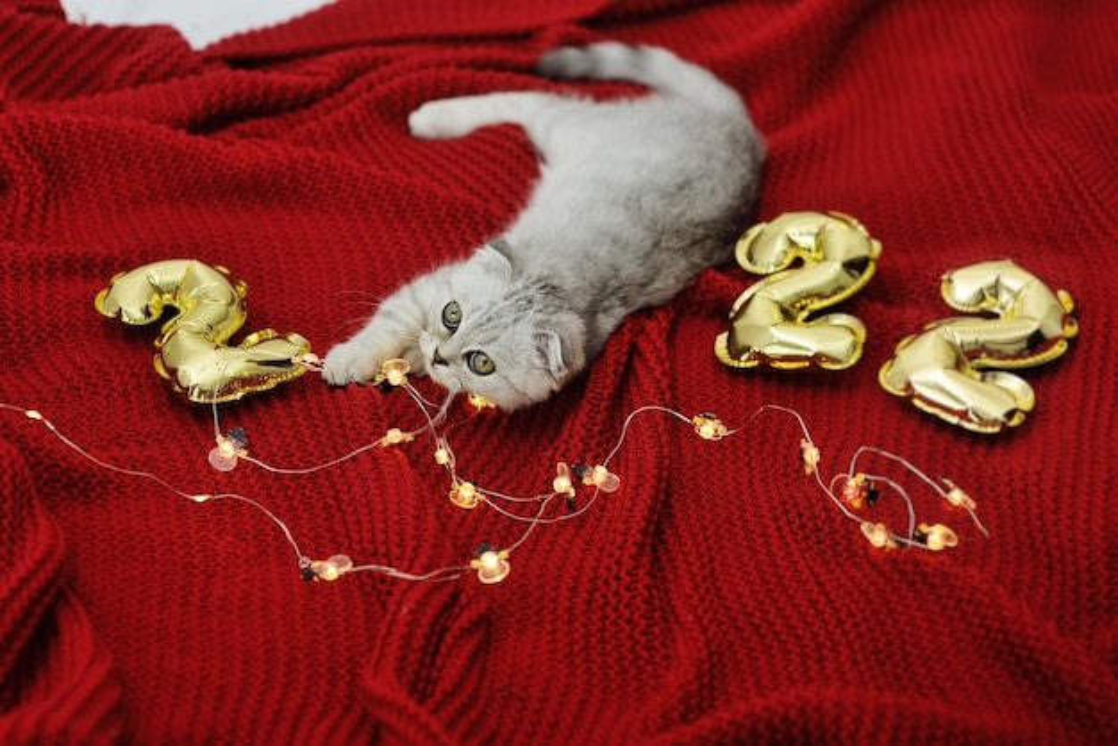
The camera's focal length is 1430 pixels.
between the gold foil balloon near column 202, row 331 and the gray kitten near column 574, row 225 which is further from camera The gray kitten is the more distant one.
